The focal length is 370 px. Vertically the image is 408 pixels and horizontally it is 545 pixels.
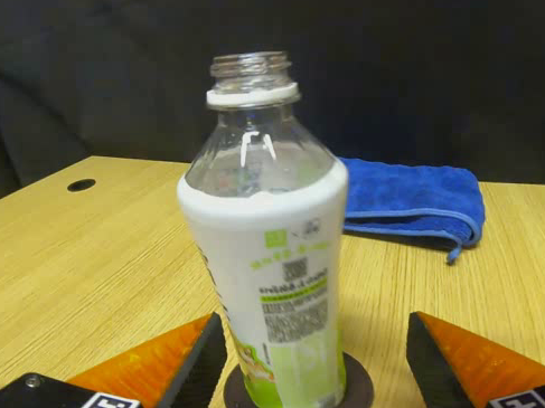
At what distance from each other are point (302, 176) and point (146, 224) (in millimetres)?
365

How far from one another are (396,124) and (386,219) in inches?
5.37

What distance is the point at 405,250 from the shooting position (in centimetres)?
32.5

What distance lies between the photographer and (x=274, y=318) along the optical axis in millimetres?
127

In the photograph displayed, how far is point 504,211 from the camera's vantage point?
0.348m

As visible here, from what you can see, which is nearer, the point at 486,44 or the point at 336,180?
the point at 336,180

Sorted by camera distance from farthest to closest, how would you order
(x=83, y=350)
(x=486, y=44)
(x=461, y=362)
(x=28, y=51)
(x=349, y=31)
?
(x=28, y=51)
(x=349, y=31)
(x=486, y=44)
(x=83, y=350)
(x=461, y=362)

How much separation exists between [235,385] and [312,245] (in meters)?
0.157

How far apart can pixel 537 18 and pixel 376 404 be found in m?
0.419

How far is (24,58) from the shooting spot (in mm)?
552

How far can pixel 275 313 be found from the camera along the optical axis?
125mm

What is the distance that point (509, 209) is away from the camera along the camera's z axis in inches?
13.78

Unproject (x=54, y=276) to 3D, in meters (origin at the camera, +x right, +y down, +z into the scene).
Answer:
(-0.240, 0.096, 0.335)

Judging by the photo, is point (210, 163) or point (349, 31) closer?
point (210, 163)

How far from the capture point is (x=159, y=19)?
16.85 inches

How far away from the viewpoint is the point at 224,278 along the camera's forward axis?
0.120 meters

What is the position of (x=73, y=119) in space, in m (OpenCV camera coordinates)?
(-0.403, -0.178, 0.621)
